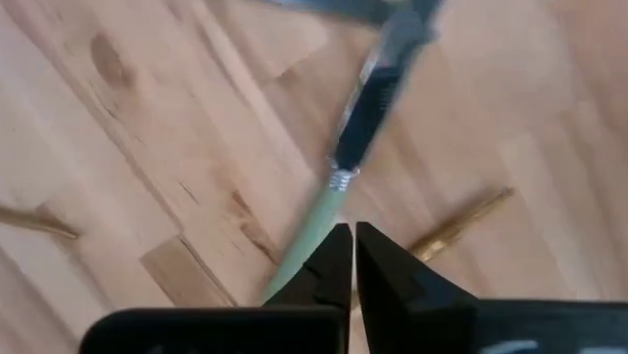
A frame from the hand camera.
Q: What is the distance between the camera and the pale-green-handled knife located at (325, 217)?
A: 18.9 centimetres.
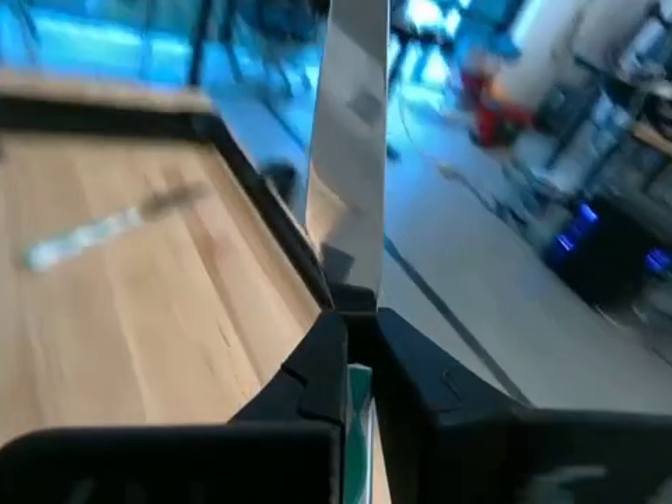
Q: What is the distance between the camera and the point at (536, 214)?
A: 335.6 centimetres.
